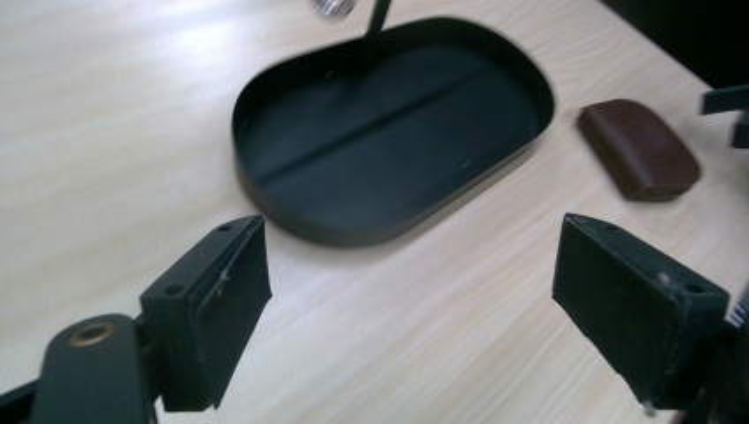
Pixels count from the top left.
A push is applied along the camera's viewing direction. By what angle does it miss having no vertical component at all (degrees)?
57
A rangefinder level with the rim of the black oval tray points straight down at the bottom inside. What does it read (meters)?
0.03
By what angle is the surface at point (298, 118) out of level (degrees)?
0
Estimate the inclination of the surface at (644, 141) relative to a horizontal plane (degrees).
2
